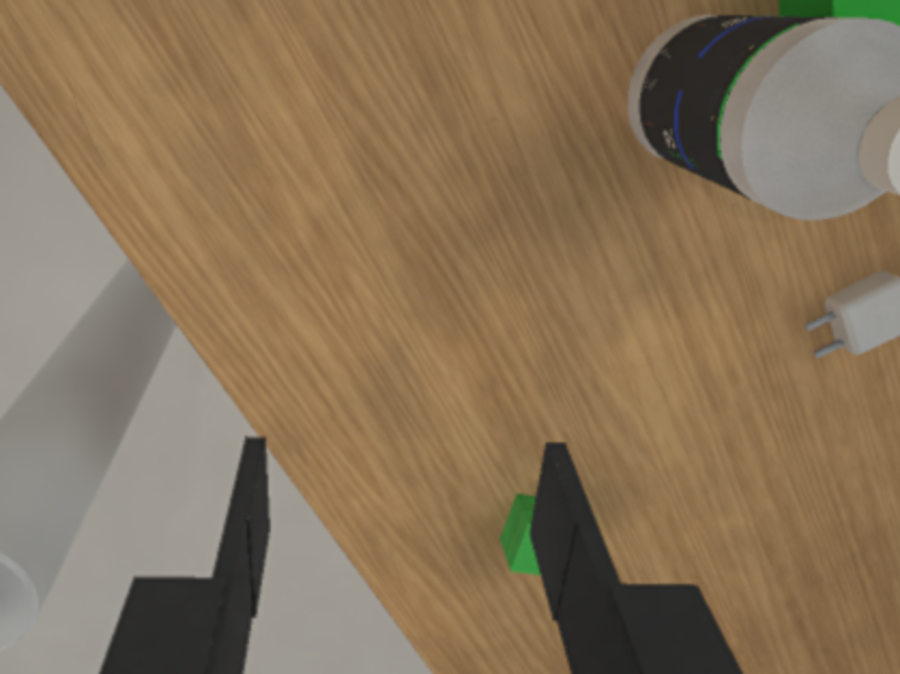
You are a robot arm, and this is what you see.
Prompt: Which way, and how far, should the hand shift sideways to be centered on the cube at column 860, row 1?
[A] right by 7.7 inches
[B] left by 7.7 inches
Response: A

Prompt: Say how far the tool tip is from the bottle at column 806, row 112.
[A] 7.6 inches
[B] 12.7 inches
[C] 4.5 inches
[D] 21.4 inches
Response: A

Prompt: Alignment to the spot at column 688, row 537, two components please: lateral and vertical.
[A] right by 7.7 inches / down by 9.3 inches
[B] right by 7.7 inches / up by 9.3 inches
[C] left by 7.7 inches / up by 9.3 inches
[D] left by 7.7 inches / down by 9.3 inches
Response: A

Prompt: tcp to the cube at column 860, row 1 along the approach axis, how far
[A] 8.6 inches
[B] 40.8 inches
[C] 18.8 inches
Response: A

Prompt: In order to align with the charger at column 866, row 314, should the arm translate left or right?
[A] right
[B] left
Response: A

